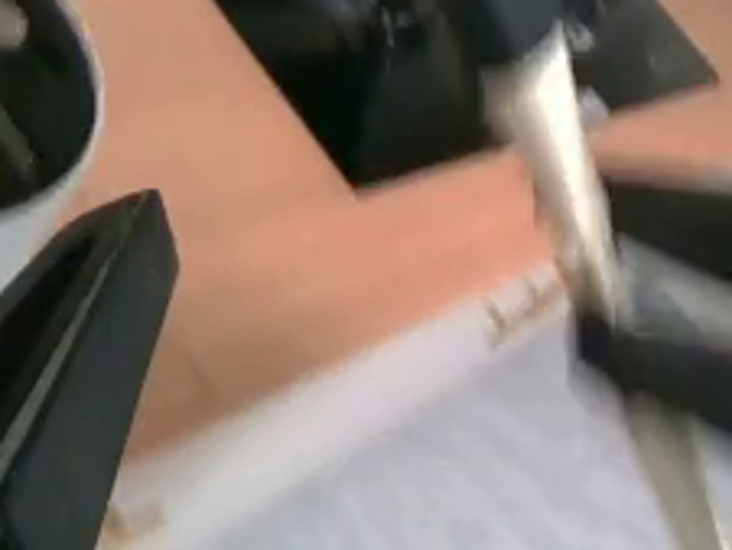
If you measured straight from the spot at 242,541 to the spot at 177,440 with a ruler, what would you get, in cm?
~95.8 centimeters
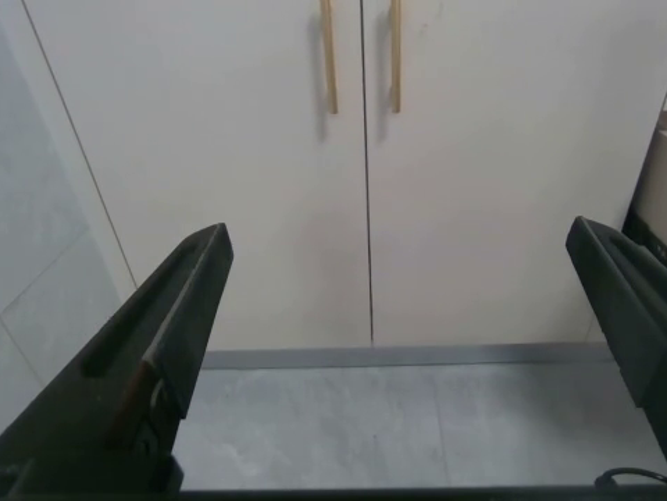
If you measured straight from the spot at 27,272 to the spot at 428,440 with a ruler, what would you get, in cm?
~69.7 centimeters
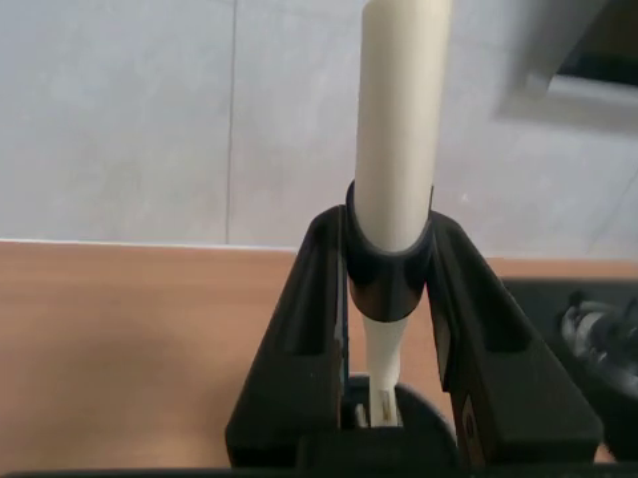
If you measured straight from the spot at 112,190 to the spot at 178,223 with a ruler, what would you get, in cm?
~11.6 centimeters
